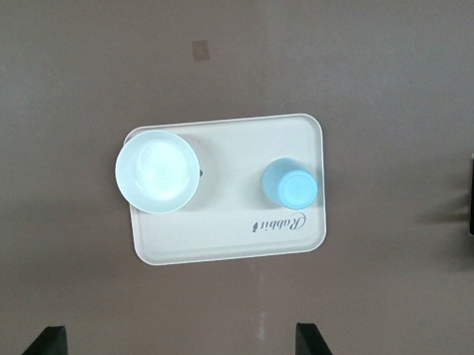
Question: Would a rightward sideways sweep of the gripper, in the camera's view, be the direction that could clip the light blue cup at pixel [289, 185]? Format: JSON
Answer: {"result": "yes"}

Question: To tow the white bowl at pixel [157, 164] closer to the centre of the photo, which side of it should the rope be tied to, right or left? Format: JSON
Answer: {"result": "right"}

